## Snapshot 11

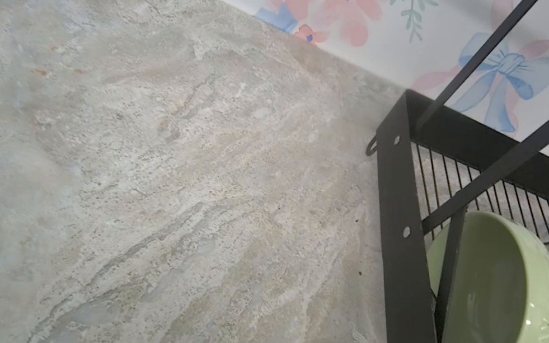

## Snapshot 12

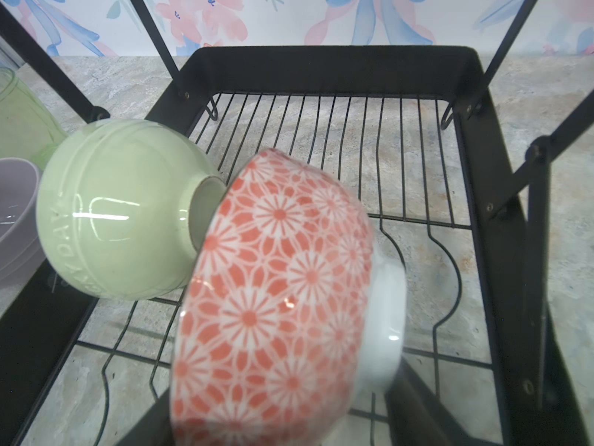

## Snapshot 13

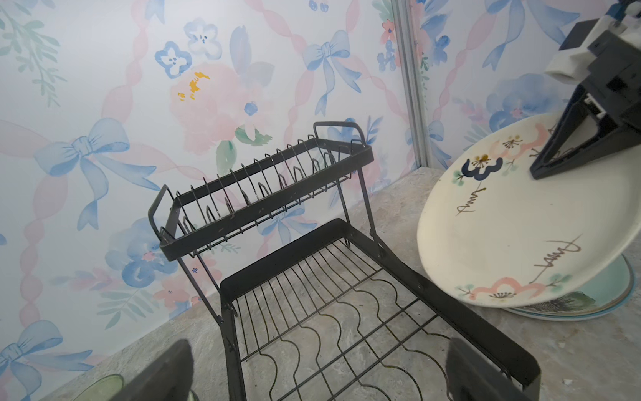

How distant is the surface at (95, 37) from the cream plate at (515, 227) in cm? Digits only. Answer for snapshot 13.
69.0
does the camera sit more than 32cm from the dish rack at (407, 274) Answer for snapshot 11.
No
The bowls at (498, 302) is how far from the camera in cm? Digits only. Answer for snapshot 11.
21.9
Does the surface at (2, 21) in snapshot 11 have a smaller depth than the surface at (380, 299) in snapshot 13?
Yes
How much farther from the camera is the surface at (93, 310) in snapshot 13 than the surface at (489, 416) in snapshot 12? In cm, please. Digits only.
37.3
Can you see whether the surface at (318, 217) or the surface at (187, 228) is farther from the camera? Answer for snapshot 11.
surface at (318, 217)
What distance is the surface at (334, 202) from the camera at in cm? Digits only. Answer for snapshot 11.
34.2
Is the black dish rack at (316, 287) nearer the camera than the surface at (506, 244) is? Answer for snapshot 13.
No
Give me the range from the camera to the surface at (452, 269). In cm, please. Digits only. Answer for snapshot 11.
21.7
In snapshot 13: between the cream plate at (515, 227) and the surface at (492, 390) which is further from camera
cream plate at (515, 227)
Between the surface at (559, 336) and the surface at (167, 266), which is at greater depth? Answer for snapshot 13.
surface at (167, 266)
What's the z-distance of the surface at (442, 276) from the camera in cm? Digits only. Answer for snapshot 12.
19.8
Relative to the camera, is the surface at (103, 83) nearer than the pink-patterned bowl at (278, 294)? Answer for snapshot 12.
No
